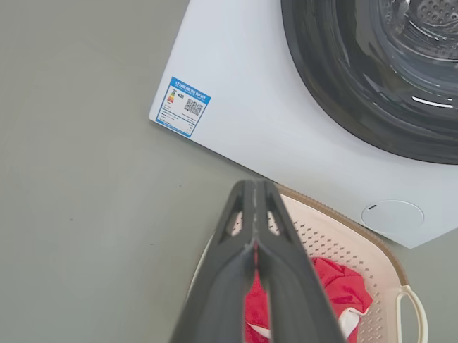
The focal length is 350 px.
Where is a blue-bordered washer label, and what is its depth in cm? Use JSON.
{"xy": [184, 102], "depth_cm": 56.0}
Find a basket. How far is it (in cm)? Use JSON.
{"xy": [337, 239], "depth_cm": 53.7}
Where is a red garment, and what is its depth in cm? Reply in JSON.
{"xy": [341, 280], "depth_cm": 50.2}
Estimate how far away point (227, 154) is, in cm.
62.6
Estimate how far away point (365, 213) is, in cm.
66.4
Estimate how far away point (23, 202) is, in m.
0.46
